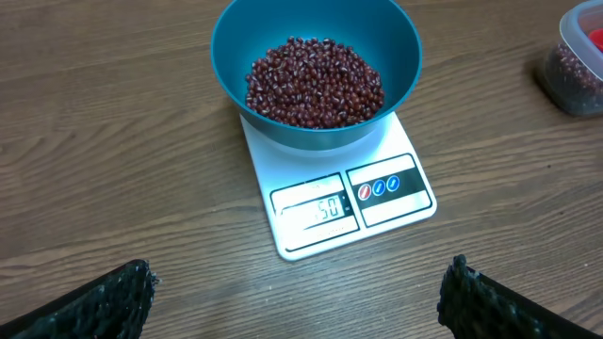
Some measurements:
Which ways, and how much each, should the gripper shift so its fingertips land on the bowl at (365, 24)? Measure in centimetres. Answer in JSON. Positive means left and up and forward.

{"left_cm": -6.0, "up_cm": 6.9, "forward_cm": 25.5}

Along the approach axis, how far is the scale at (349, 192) ahead of the jaws? Measure in centimetres. Answer in JSON.

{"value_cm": 17.1}

need to line the fingers up with the scale, which way, left or right? Answer in JSON.

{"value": "right"}

